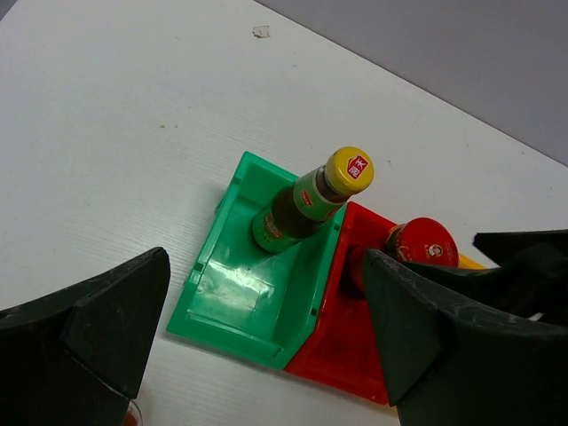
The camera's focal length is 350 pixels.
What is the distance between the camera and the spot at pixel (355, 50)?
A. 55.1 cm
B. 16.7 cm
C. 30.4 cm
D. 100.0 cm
A. 55.1 cm
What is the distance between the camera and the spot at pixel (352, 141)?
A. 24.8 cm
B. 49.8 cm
B. 49.8 cm
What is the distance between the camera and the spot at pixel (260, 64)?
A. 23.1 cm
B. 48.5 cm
B. 48.5 cm
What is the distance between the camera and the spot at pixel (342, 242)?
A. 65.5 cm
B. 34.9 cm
B. 34.9 cm
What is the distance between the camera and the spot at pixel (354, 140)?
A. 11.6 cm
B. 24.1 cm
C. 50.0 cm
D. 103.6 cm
C. 50.0 cm
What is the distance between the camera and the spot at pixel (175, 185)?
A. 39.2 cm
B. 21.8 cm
A. 39.2 cm
